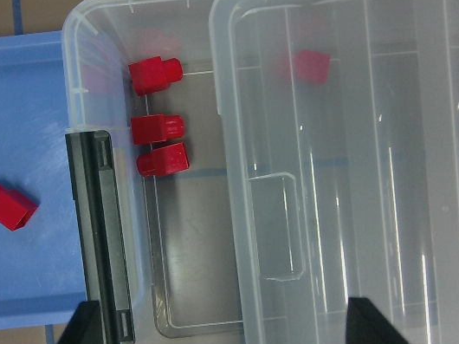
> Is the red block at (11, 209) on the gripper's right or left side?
left
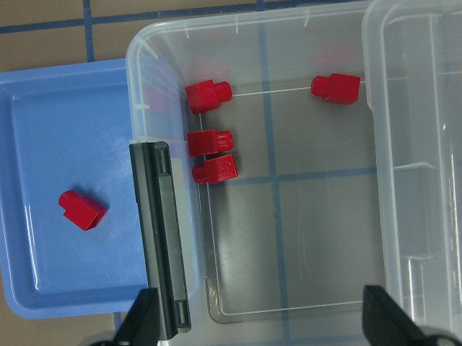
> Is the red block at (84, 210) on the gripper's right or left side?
left
